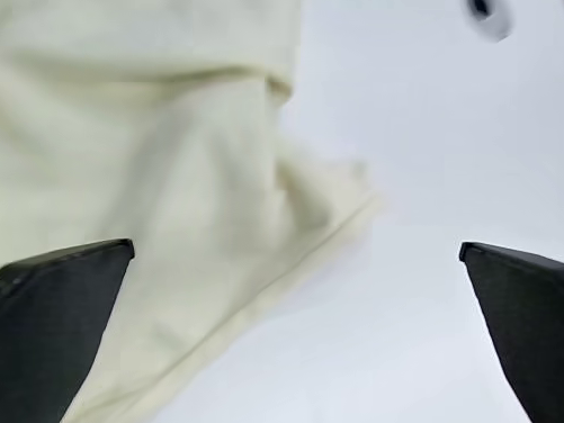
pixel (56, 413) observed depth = 7.1 cm
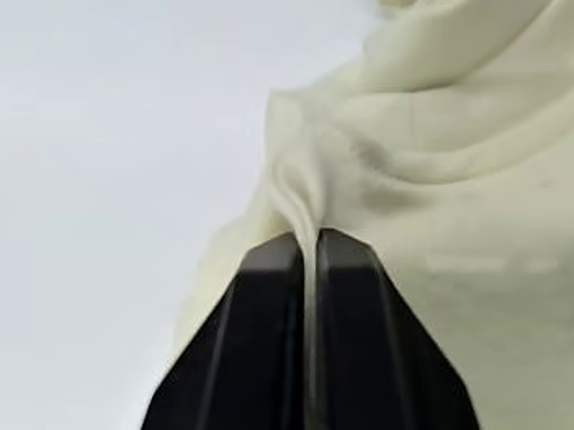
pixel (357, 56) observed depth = 17.0 cm
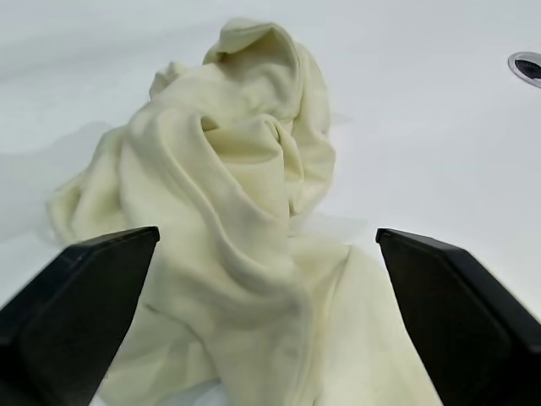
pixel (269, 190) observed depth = 13.3 cm
